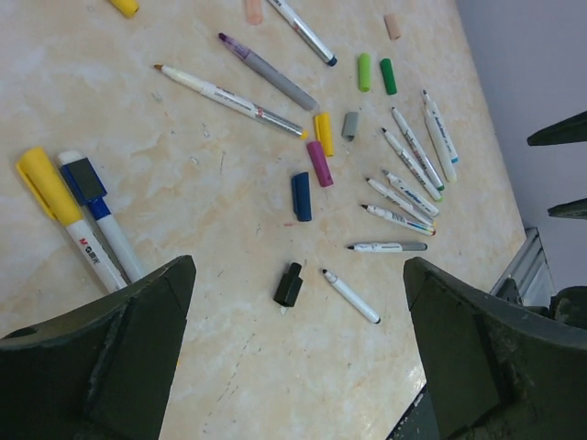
Q1. How long is the yellow cap seen at <35, 169>, measured along its longest visible side?
A1. 4.0 centimetres

Q2. What's the distance to the white-barrelled pen seen at <343, 289> from the camera position?
A2. 31.7 centimetres

